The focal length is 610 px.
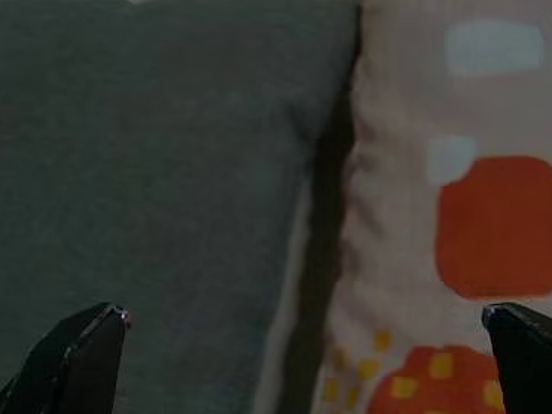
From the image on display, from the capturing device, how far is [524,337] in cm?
9.8

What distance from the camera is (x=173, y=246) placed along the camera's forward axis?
280 millimetres

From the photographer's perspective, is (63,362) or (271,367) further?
(271,367)

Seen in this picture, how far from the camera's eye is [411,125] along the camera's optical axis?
28.4cm

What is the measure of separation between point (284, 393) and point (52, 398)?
0.22 meters

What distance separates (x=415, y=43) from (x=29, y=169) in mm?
202

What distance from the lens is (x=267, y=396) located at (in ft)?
0.94

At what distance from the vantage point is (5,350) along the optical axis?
0.831 feet

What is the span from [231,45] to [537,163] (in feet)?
0.60

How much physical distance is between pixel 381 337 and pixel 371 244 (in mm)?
46

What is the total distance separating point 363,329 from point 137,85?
0.18m

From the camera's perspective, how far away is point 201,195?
295mm

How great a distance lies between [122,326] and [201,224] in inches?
7.11

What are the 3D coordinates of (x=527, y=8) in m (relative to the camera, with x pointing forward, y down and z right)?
(0.288, -0.091, 0.116)

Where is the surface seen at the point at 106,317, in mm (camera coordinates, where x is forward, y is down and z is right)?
(100, 19, -29)

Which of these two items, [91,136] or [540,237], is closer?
[540,237]

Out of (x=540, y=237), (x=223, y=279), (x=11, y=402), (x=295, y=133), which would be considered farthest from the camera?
(x=295, y=133)

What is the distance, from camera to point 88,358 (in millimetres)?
89

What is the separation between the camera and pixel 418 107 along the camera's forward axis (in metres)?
0.29

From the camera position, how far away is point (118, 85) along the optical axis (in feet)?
1.08

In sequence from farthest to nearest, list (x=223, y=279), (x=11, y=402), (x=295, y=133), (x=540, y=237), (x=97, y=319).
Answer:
(x=295, y=133)
(x=223, y=279)
(x=540, y=237)
(x=97, y=319)
(x=11, y=402)

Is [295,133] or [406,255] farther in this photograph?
[295,133]

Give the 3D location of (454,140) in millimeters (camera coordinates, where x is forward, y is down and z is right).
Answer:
(263, -28, 76)
